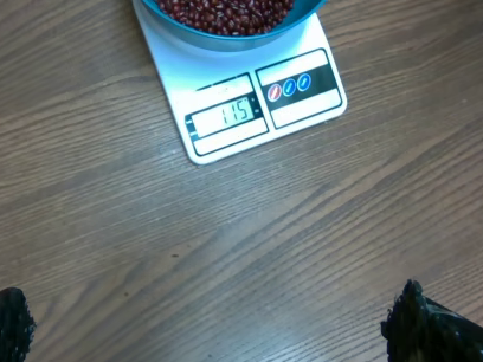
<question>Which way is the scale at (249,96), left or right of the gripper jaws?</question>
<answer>right</answer>
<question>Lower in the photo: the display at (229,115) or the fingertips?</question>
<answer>the fingertips</answer>
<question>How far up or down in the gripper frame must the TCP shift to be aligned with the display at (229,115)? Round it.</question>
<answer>3 cm down</answer>
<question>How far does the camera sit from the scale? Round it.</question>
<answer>about 34 cm</answer>
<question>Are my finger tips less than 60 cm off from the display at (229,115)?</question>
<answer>yes</answer>
